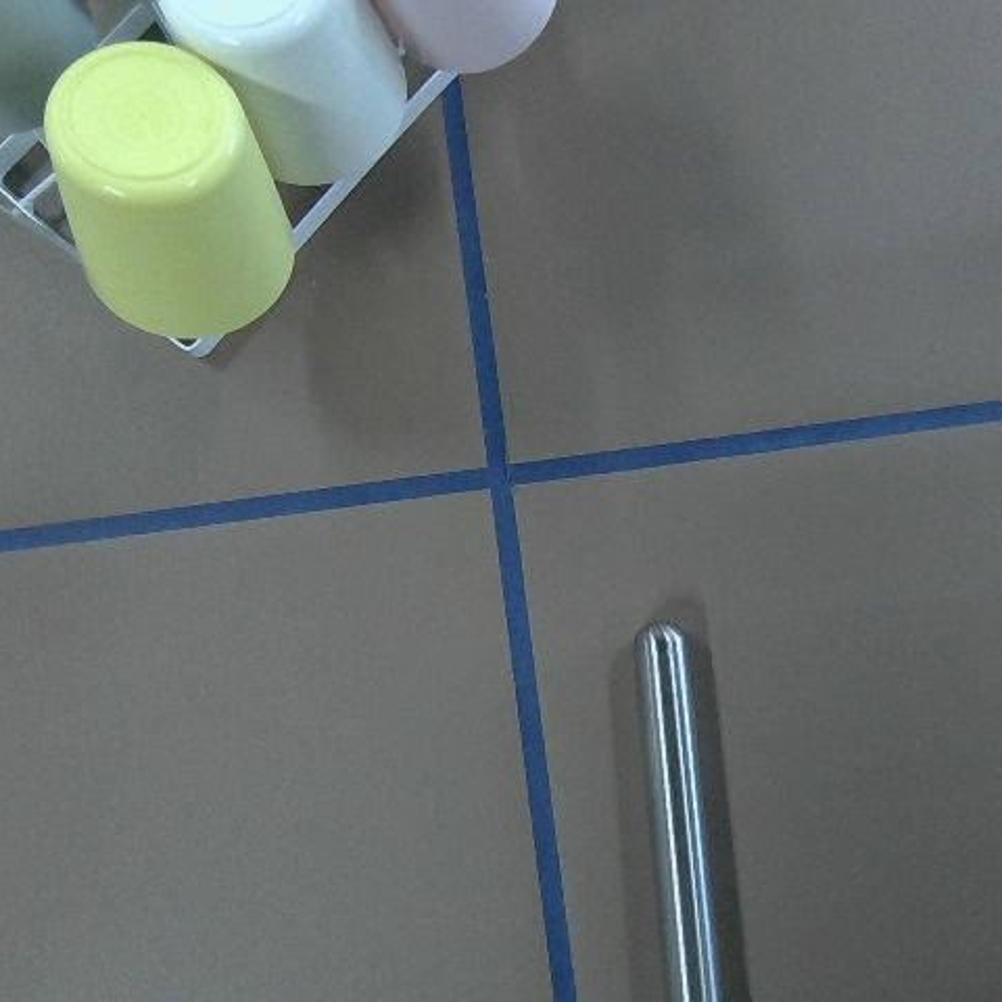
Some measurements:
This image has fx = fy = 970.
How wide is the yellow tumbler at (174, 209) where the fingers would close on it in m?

0.063

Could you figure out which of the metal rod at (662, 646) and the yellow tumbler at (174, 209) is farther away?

metal rod

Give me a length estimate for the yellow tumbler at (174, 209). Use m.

0.099

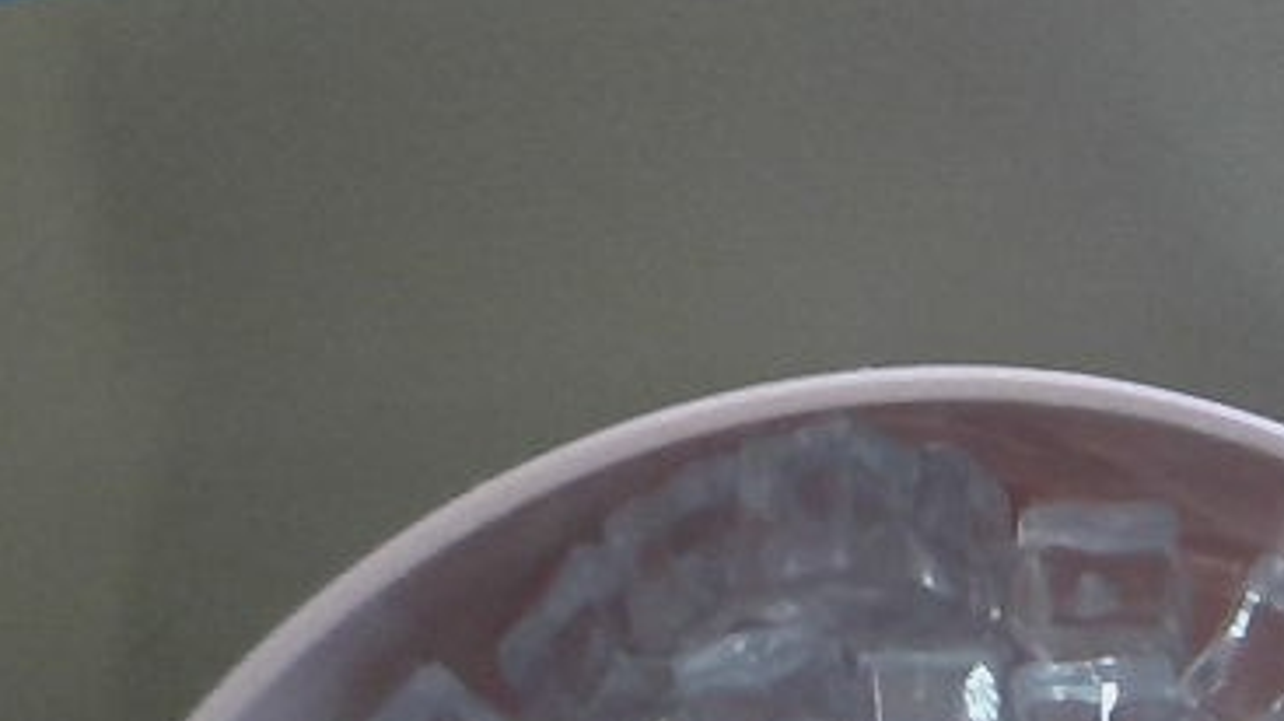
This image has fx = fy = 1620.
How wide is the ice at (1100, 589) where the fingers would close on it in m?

0.023

